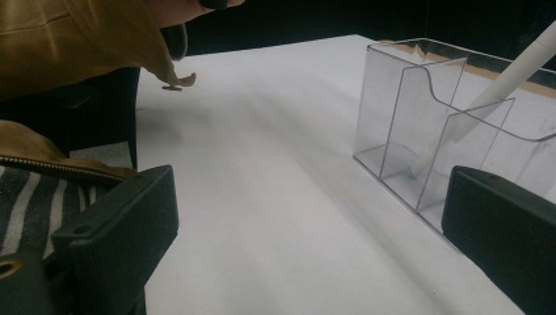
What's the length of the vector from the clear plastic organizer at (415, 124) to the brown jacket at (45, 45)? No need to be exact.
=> roughly 312 mm
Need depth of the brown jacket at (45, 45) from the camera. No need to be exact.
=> roughly 249 mm
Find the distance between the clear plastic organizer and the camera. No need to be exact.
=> roughly 187 mm
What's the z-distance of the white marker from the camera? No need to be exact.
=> roughly 163 mm
